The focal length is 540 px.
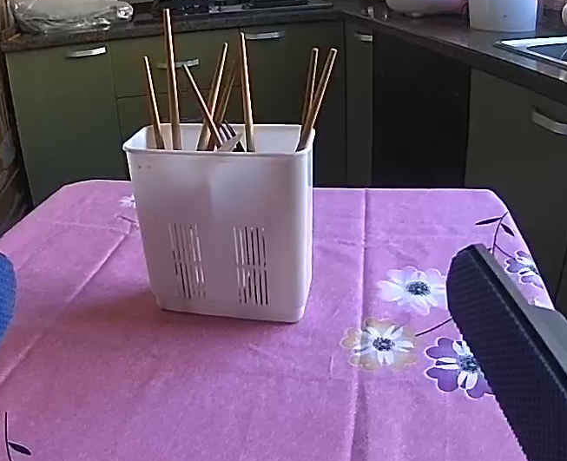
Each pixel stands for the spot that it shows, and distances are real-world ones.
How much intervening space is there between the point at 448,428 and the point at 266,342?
163 mm

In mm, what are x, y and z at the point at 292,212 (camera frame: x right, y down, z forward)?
(6, -13, 394)

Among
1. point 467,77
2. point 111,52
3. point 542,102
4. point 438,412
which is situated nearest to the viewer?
point 438,412

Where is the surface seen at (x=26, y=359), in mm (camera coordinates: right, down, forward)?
(-206, 117, 401)

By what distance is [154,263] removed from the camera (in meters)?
0.44

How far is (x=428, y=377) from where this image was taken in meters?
0.39

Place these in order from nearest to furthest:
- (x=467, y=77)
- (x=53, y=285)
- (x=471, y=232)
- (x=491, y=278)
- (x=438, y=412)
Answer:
(x=491, y=278)
(x=438, y=412)
(x=53, y=285)
(x=471, y=232)
(x=467, y=77)

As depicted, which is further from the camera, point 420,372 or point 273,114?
point 273,114

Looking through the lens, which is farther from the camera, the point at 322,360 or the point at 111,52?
the point at 111,52

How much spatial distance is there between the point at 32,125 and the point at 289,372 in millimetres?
1746

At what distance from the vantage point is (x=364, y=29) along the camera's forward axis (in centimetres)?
167.9

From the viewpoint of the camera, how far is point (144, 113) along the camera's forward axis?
6.138ft

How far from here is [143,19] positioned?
1.78 meters

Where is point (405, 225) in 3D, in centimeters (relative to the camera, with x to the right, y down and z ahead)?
(13.5, -0.3, 58.8)

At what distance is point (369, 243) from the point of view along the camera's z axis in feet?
1.83

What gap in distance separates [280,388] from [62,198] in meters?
0.44

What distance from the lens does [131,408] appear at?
36.5 centimetres

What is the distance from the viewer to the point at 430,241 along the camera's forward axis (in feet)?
1.81

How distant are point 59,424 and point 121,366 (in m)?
0.07

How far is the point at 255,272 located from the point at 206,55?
154.7 centimetres

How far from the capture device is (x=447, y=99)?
4.040 ft

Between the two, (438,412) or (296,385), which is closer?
(438,412)
